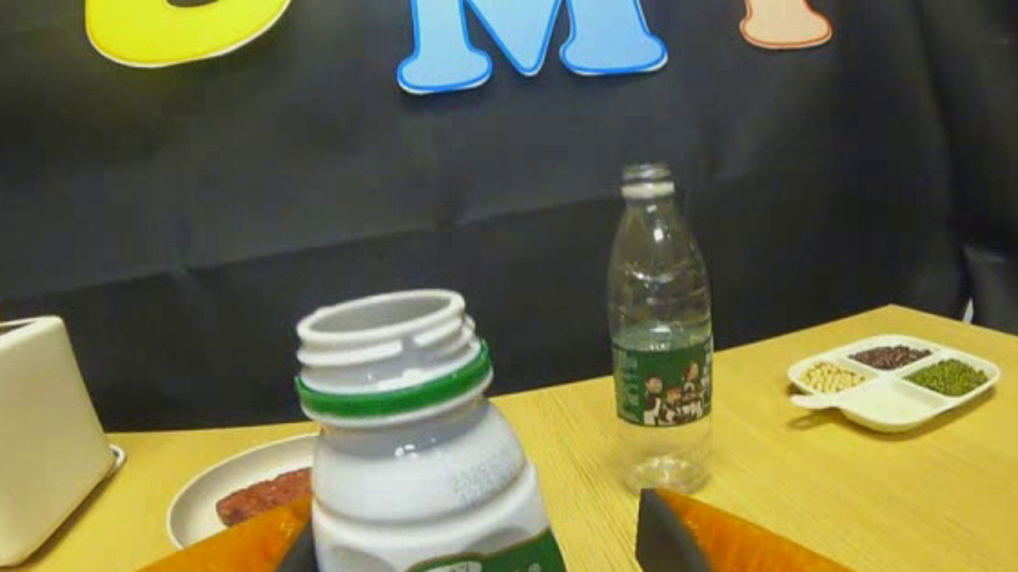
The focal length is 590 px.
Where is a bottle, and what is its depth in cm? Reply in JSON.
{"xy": [663, 316], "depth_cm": 31.1}
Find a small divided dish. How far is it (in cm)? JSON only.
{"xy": [888, 404], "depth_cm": 38.2}
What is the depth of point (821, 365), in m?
0.479
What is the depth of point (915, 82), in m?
0.737
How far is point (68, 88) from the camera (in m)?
0.540
